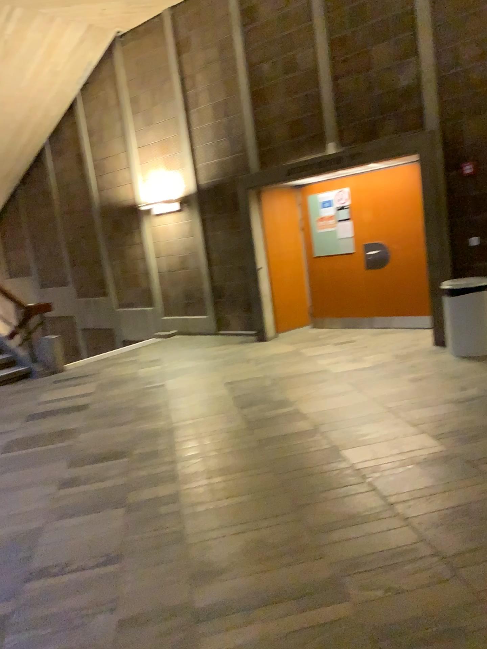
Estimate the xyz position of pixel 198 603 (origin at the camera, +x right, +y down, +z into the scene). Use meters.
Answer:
(-0.18, 1.17, 2.19)

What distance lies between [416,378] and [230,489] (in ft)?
7.93

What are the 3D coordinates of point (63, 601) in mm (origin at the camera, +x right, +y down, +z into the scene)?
(-768, 1217, 2312)

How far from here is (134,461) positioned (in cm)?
376

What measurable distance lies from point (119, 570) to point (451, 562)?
57.8 inches

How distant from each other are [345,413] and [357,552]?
185 centimetres

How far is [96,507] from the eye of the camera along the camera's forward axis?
315cm

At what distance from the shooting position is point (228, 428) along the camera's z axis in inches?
164

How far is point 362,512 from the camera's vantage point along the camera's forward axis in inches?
107

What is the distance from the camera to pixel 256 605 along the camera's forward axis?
7.00 ft

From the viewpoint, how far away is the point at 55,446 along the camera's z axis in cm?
425

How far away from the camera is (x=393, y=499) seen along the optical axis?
9.22 feet

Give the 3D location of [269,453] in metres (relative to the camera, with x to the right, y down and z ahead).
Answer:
(0.18, 0.91, 3.60)

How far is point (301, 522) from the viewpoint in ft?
8.87

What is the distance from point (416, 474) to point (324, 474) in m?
0.52

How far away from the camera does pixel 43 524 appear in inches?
119
